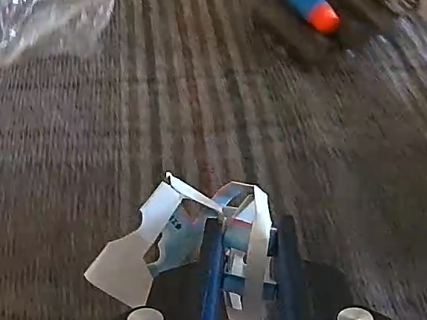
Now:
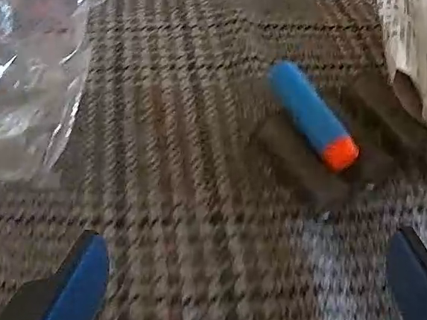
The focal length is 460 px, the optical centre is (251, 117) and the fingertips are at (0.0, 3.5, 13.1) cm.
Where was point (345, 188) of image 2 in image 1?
[329, 46]
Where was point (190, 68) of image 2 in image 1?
out of view
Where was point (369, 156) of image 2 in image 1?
[346, 25]
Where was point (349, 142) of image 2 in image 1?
[328, 7]
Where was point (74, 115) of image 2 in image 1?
[110, 11]
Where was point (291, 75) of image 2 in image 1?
out of view
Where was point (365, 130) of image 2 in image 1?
[342, 9]
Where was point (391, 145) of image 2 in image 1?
[362, 20]
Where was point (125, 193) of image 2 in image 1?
[154, 61]
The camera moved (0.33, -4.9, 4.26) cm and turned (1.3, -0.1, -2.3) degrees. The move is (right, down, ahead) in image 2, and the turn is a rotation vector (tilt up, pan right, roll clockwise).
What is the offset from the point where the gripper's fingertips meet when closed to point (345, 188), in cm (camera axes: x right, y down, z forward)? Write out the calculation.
In image 1: (329, 46)
Lens distortion: small
Corrected for the turn = (329, 46) rotated by (-1.3, 0.1, 2.3) degrees = (332, 60)
Disparity in y = 60 - 188 = -128 px
Pixels from centre = 60 - 117 = -57 px
Depth = (focal length * move down - pixels from centre * move ahead) / disparity = (460 * (-4.9) - (-57) * 4.26) / (-128) = (-2254 - (-242.82)) / (-128) = -2011.18 / (-128) = 15.7 cm
Right of the camera = (x - centre x) * depth / focal length = (345 - 251) * 15.7 / 460 = 3.2 cm
Down from the camera = (y - centre y) * depth / focal length = (188 - 117) * 15.7 / 460 = 2.4 cm
Offset = (right, down, depth) - fingertips = (3.2, 2.4, 15.7) - (0.0, 3.5, 13.1) = (3.2, -1.1, 2.6) cm
Would closing now pinch that exact spot? no
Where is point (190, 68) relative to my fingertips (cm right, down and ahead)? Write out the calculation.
In image 1: out of view, so can't triangulate
Estimated depth: about 20.1 cm
Right of the camera = (x - centre x) * depth / focal length = (190 - 251) * 20.1 / 460 = -2.7 cm
Down from the camera = (y - centre y) * depth / focal length = (68 - 117) * 20.1 / 460 = -2.1 cm
Offset = (right, down, depth) - fingertips = (-2.7, -2.1, 20.1) - (0.0, 3.5, 13.1) = (-2.7, -5.6, 7.0) cm
Would closing now pinch that exact spot? no
